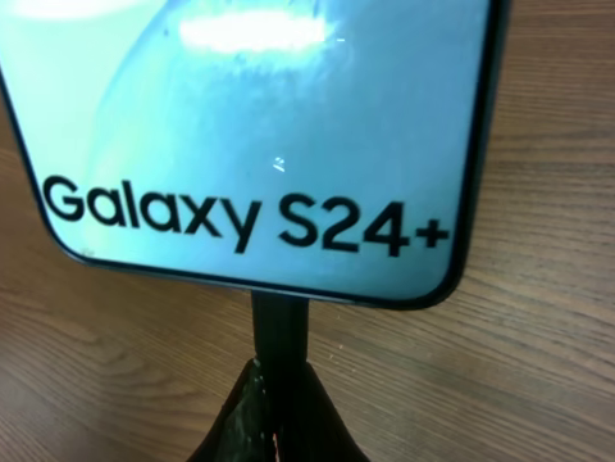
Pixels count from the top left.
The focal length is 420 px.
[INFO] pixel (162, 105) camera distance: 61 millimeters
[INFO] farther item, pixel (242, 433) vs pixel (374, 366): pixel (374, 366)
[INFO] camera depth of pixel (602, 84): 303 millimeters
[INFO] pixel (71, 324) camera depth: 434 millimeters
